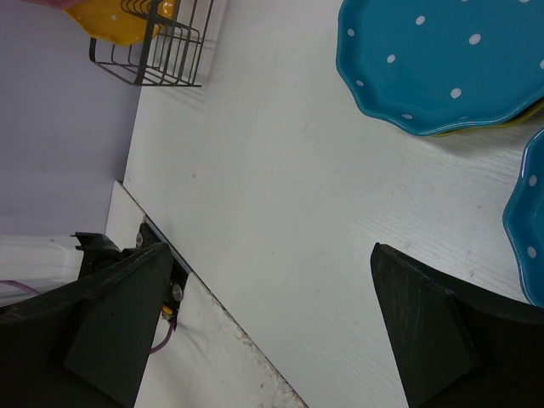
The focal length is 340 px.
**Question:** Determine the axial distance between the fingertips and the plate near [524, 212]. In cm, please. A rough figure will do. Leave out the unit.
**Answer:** 5

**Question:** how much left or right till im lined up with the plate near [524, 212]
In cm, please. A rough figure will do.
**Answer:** 16 right

